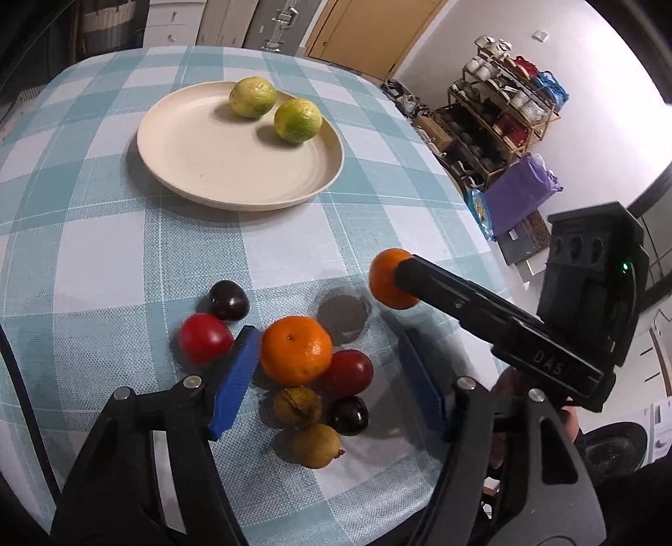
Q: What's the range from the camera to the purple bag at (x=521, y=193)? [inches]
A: 46.2 in.
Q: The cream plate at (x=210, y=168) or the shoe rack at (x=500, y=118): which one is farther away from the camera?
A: The shoe rack.
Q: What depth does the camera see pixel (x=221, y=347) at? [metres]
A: 0.122 m.
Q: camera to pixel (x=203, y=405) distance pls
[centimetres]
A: 6.3 cm.
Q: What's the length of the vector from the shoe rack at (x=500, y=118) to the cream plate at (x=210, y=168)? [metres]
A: 1.801 m.
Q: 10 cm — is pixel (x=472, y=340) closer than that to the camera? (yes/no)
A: No.
